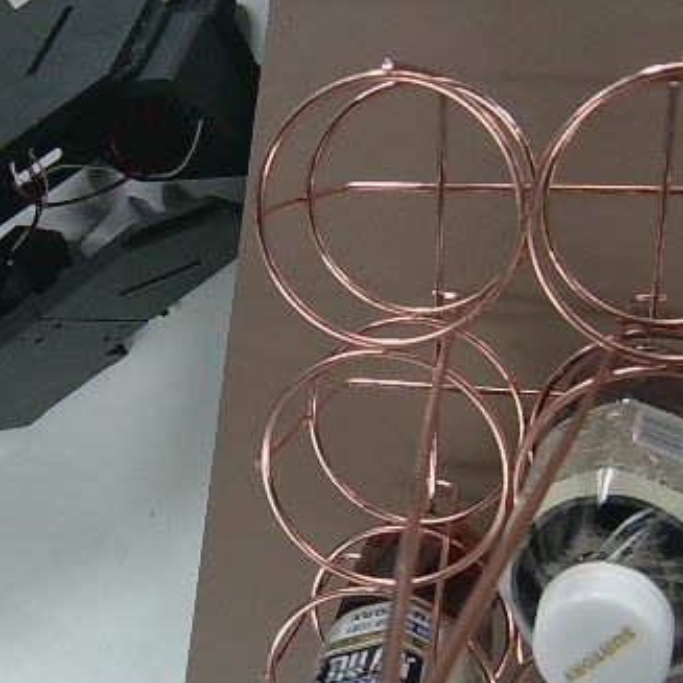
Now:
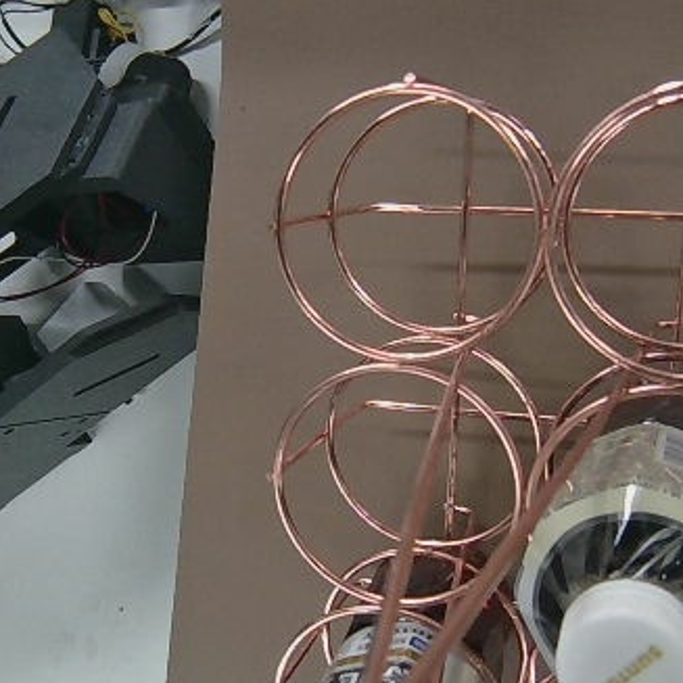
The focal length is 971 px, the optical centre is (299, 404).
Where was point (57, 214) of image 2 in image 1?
[107, 123]
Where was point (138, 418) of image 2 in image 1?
[174, 331]
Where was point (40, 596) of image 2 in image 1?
[74, 502]
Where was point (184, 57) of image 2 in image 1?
out of view
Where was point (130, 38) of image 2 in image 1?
out of view
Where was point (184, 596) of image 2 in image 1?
[220, 486]
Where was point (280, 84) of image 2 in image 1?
out of view
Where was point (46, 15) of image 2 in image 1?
out of view
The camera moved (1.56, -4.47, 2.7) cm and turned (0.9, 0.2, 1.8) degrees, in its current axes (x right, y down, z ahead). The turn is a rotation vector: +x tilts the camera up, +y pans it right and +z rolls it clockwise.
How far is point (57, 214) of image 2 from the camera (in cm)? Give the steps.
Same point in image 1: (107, 123)
Lens distortion: small
Corrected for the turn = (107, 123) rotated by (-0.9, -0.2, -1.8) degrees = (96, 145)
Disparity in y = 145 - 214 = -69 px
Pixels from centre = 145 - 404 = -259 px
Depth = (focal length * move down - pixels from centre * move ahead) / disparity = (971 * (-4.47) - (-259) * 2.7) / (-69) = (-4340.37 - (-699.3)) / (-69) = -3641.07 / (-69) = 52.8 cm
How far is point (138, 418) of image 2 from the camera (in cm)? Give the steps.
Same point in image 1: (174, 331)
Lens distortion: small
Corrected for the turn = (174, 331) rotated by (-0.9, -0.2, -1.8) degrees = (169, 350)
Disparity in y = 350 - 418 = -68 px
Pixels from centre = 350 - 404 = -54 px
Depth = (focal length * move down - pixels from centre * move ahead) / disparity = (971 * (-4.47) - (-54) * 2.7) / (-68) = (-4340.37 - (-145.8)) / (-68) = -4194.57 / (-68) = 61.7 cm
